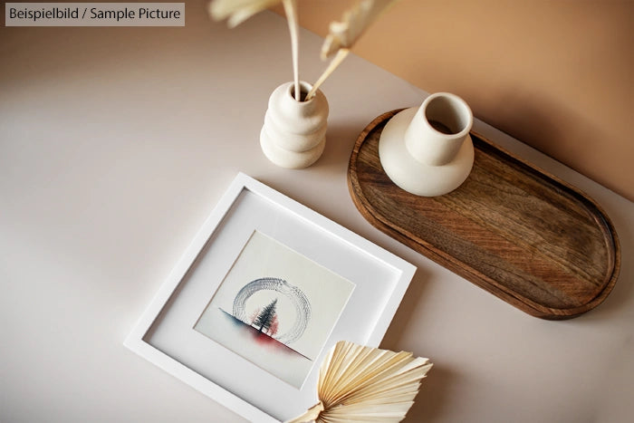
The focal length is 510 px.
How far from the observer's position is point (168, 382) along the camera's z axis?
0.67 metres

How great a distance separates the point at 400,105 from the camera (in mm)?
818

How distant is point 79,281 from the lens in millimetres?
699

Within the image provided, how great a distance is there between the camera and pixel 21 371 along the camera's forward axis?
66 centimetres

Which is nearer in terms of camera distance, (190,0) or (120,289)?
(120,289)

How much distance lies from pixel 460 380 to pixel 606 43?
0.47 m

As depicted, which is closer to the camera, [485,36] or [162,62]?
[485,36]

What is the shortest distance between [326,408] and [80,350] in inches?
13.0

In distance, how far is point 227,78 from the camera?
2.67 feet

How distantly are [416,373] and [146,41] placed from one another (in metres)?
0.65

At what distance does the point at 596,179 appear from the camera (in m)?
0.80

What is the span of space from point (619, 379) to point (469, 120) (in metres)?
0.43

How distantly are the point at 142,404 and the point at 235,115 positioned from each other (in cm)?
43

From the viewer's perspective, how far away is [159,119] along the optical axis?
0.78 metres

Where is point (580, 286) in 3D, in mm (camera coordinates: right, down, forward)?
(369, 105, 719)

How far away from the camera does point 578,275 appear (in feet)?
2.37

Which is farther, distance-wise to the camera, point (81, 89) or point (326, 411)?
point (81, 89)

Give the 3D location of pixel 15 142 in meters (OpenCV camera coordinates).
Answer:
(-0.44, -0.10, 0.75)

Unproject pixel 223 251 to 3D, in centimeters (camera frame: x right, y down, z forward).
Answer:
(-13, 5, 71)

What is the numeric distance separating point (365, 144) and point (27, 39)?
0.55 meters

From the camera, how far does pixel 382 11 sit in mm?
445
